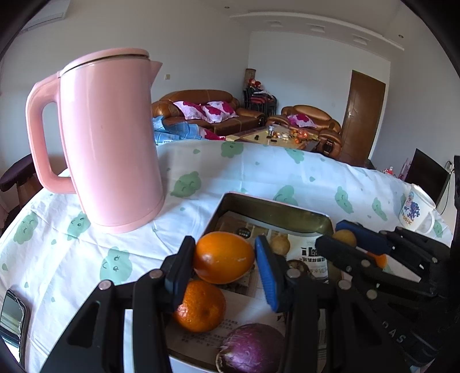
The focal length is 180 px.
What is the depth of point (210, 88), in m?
3.018
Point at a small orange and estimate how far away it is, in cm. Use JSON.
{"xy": [222, 257], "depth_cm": 10.1}
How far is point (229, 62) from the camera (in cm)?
307.9
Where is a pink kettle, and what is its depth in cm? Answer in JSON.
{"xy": [101, 92], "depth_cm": 12.4}
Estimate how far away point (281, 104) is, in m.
3.730
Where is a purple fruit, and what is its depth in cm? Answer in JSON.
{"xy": [261, 343], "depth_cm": 8.3}
